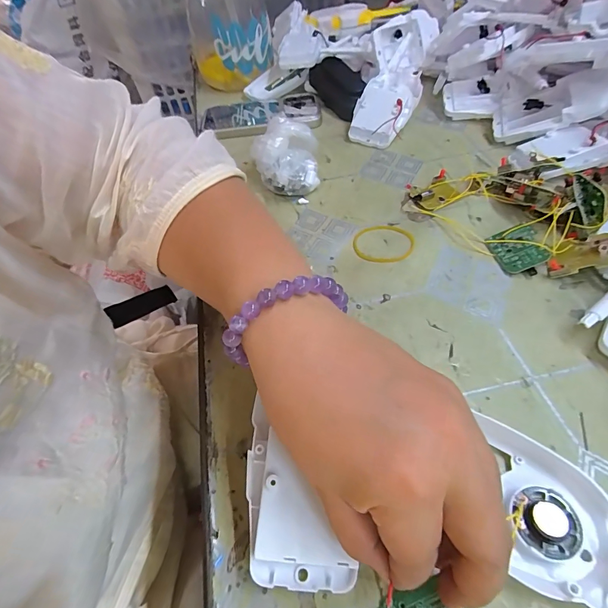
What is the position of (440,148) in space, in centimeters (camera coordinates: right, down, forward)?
(15.0, -17.0, 38.8)

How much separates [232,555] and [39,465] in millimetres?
130

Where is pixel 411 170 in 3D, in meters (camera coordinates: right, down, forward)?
(0.111, -0.138, 0.365)

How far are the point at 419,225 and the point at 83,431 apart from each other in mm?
301

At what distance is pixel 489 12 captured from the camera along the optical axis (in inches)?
15.54

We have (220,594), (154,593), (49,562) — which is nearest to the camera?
(220,594)

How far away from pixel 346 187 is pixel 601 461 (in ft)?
0.943

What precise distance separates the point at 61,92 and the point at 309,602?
0.941 feet

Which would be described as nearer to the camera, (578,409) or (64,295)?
(578,409)

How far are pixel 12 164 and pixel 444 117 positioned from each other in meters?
0.419

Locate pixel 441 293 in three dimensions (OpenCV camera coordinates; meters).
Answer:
(0.104, -0.008, 0.265)

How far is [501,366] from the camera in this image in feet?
0.740

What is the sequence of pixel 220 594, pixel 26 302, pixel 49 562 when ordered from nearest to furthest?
pixel 220 594 < pixel 49 562 < pixel 26 302

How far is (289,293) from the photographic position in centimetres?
15.2

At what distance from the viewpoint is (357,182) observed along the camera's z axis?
0.362 m

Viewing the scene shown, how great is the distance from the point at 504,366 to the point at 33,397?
0.296 metres

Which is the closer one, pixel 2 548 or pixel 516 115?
pixel 2 548

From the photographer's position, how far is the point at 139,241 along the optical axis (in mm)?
215

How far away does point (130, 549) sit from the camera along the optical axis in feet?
0.804

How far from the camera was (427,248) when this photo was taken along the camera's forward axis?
291 millimetres

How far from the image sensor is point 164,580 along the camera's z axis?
26.6 centimetres

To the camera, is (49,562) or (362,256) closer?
(49,562)

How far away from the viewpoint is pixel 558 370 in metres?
0.221
